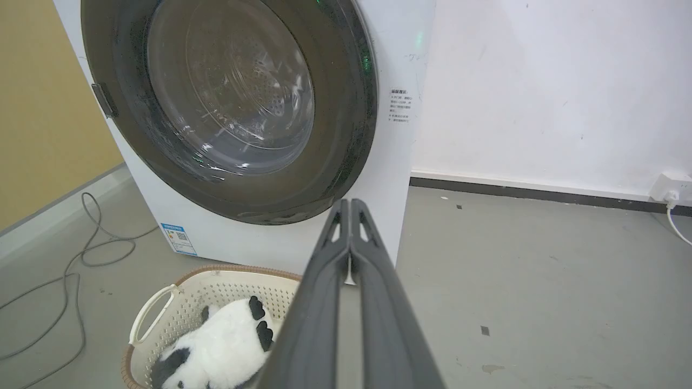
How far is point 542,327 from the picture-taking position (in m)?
0.588

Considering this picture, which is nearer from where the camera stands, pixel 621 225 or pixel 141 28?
pixel 141 28

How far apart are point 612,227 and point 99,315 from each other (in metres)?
1.530

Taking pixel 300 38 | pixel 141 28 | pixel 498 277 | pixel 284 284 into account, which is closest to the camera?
pixel 300 38

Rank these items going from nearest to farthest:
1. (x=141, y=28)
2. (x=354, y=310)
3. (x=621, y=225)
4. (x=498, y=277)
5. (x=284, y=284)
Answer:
(x=141, y=28) < (x=284, y=284) < (x=354, y=310) < (x=498, y=277) < (x=621, y=225)

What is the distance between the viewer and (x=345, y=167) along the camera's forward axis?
41.0 cm

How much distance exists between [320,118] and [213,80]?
0.780 ft

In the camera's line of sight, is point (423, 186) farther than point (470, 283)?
Yes

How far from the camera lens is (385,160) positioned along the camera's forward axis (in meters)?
0.434

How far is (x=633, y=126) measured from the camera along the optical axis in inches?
30.47

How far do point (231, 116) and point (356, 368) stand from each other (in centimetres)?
55.2

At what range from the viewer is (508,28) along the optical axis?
2.309 ft

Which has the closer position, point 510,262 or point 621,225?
point 510,262

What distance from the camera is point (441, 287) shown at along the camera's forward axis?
2.240ft

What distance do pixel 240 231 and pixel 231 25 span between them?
41.8 cm

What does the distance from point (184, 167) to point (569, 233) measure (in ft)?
3.591

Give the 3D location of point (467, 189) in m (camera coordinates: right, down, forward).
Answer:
(0.464, -0.011, 1.004)

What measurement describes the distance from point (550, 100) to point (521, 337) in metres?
0.680

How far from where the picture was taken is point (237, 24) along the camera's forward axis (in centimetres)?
39.7

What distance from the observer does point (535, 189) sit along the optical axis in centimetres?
94.7

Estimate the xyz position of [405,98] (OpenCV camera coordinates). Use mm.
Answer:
(84, -133, 371)

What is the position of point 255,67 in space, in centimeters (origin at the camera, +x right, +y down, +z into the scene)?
(-15.1, -21.1, 44.0)

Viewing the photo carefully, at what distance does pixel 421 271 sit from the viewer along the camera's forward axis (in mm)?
726
